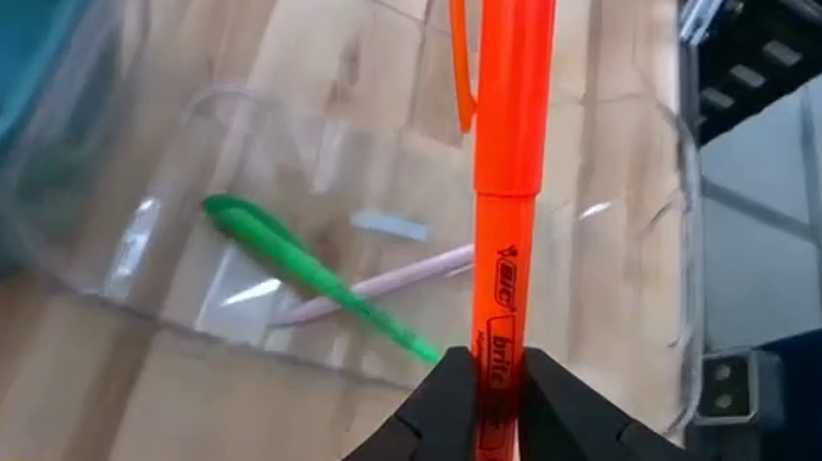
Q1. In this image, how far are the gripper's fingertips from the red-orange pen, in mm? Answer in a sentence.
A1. Measured from the fingertips, the red-orange pen is 67 millimeters away.

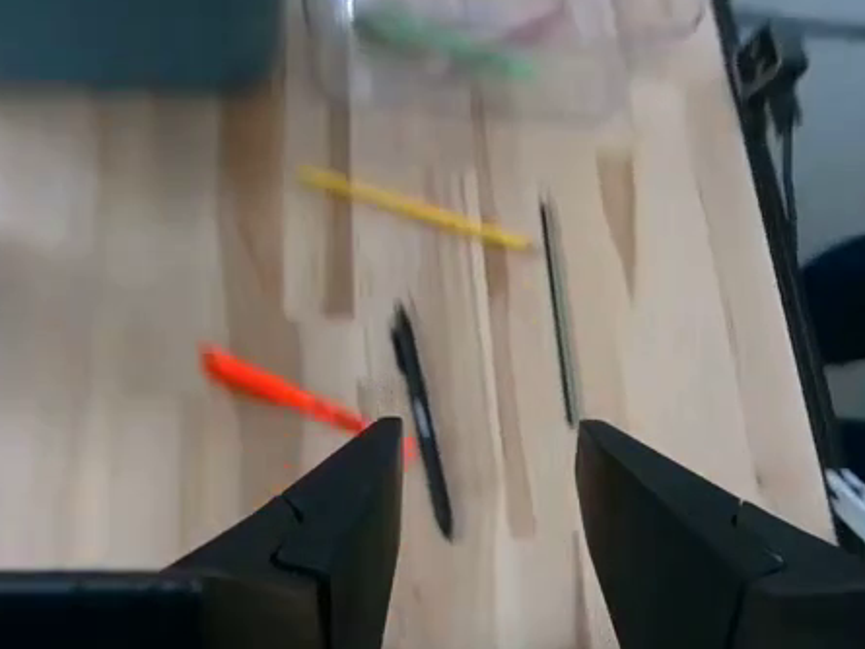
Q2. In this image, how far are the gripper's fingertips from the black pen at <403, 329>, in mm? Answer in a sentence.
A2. Measured from the fingertips, the black pen at <403, 329> is 295 millimeters away.

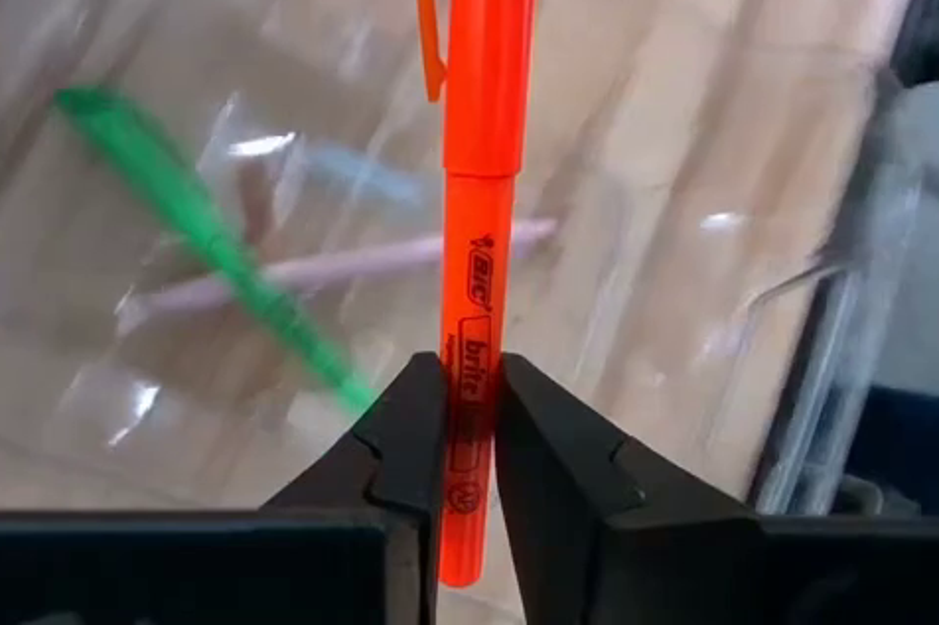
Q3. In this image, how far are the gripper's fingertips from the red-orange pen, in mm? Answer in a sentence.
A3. Measured from the fingertips, the red-orange pen is 53 millimeters away.

